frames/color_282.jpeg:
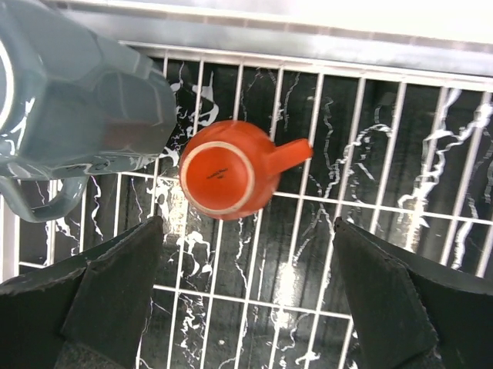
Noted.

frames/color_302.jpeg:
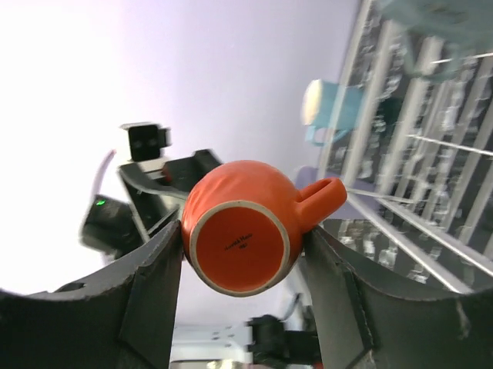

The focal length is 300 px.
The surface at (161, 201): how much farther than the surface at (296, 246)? About 16.4 centimeters further away.
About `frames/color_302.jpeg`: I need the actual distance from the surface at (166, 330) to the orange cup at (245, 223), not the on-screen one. About 4.5 centimeters apart.
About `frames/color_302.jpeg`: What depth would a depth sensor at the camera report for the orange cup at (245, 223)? Somewhere near 11.4 centimeters.
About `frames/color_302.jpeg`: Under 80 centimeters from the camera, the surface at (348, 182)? yep
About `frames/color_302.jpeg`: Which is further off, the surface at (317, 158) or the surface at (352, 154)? It's the surface at (317, 158).
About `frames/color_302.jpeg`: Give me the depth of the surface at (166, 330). Looks like 9.8 centimeters.
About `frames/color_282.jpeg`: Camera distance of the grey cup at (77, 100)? 11.5 centimeters, roughly.
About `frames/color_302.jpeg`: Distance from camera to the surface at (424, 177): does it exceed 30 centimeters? yep
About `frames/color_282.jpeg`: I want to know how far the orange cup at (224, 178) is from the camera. Maybe 15.6 centimeters.
